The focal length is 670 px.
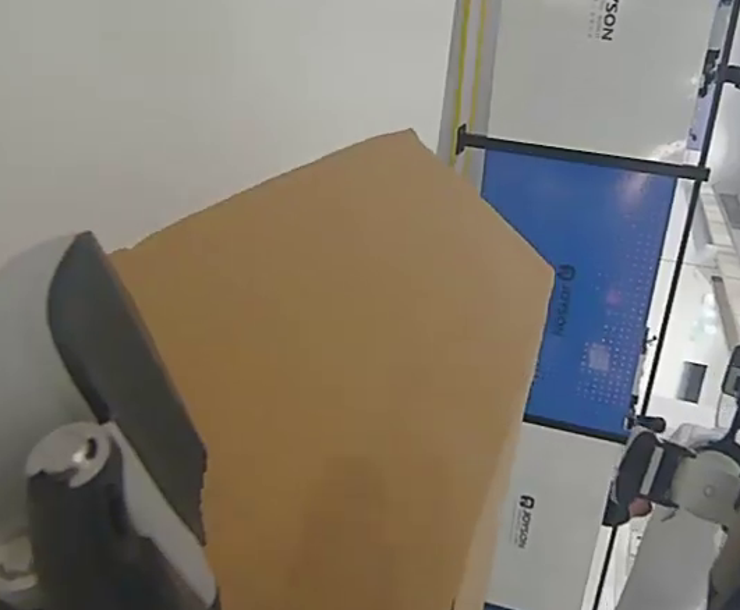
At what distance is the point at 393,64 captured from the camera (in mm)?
484

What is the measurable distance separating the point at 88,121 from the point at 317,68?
169 millimetres

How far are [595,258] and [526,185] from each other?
0.481m

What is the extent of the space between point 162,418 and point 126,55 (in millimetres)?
189

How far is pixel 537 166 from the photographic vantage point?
302.1 cm

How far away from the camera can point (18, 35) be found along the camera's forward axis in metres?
0.207

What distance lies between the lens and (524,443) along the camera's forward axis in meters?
3.655

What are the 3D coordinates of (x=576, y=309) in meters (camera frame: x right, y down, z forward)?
(1.017, 0.027, 3.221)

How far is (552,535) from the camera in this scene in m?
3.799

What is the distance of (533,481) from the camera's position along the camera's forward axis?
146.22 inches

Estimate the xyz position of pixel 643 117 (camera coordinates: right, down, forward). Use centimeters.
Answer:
(117.5, -80.9, 271.9)

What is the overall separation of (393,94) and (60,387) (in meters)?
0.446

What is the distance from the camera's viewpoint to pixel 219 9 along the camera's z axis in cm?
29.0

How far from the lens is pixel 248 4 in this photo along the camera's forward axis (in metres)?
0.307

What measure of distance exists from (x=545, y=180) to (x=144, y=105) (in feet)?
9.694

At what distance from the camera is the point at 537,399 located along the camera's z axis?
11.540ft

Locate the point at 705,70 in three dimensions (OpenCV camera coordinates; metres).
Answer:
(1.389, -0.975, 2.557)

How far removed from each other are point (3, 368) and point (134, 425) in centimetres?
1.8
